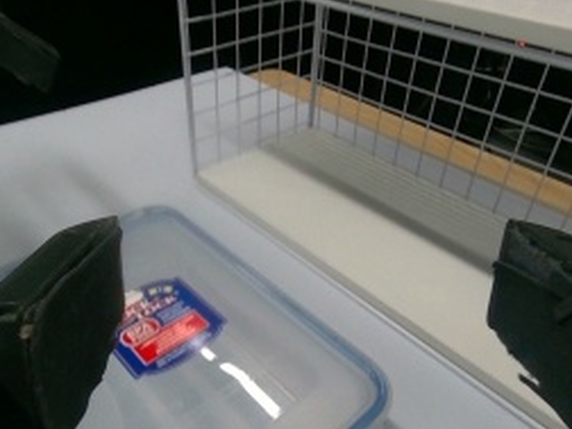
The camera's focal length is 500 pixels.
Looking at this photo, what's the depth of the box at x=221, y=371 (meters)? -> 0.214m, roughly.
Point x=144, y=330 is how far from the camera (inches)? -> About 8.9in.
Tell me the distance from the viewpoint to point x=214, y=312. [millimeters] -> 241mm from the camera.
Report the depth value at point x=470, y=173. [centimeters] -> 48.2cm.
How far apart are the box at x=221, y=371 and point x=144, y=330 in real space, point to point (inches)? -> About 1.7in, straight-line.
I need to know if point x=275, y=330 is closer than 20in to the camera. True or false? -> true
